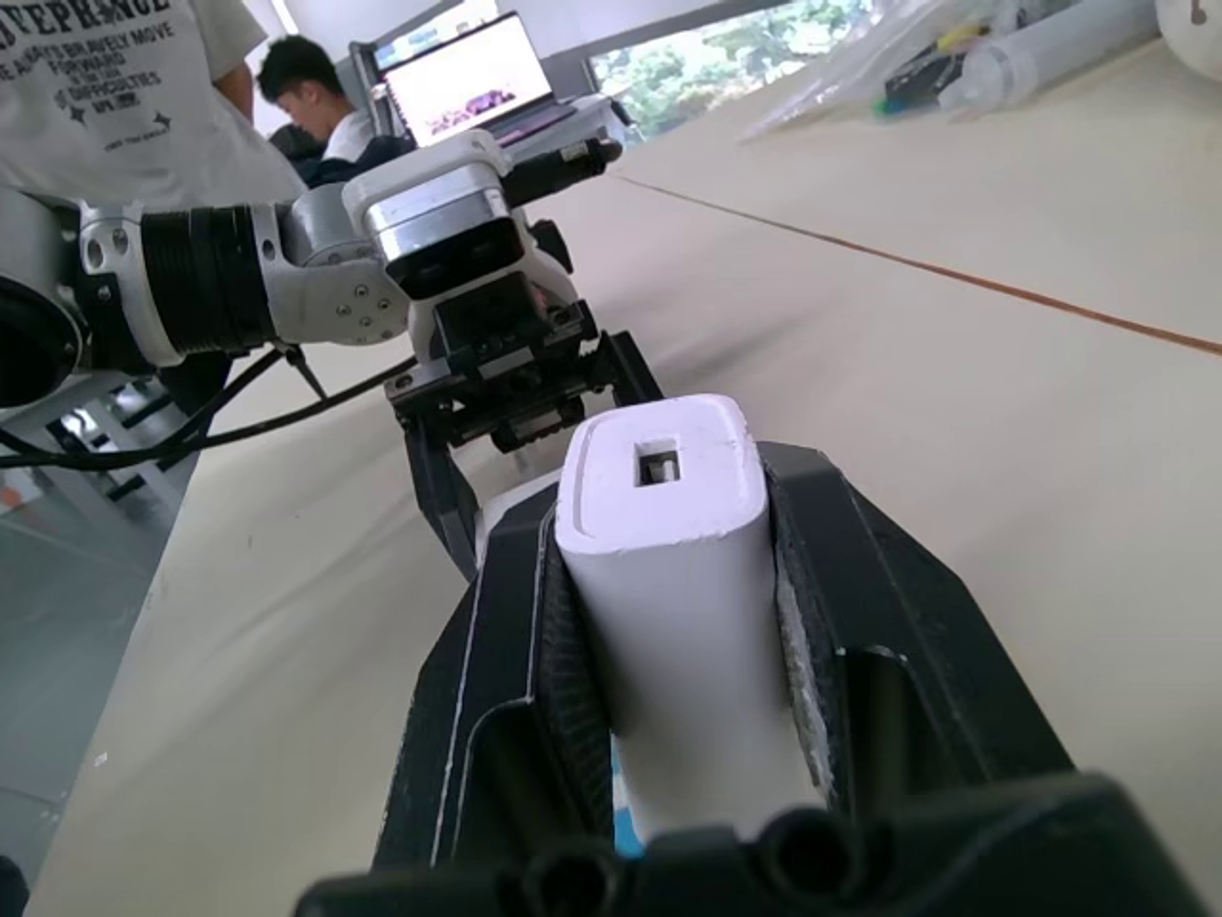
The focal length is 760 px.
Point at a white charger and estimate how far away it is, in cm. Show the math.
Position in the image: (663, 533)
Opposite edges: (597, 639), (774, 607)
Apparent span = sqrt((774 - 597)^2 + (639 - 607)^2) = 180 px
True span ≈ 1.8 cm
Depth = focal length * true span / apparent span = 760 * 1.8 / 180 = 7.6 cm
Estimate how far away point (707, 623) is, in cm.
7.5
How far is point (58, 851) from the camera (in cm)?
23.6
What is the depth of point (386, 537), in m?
0.32
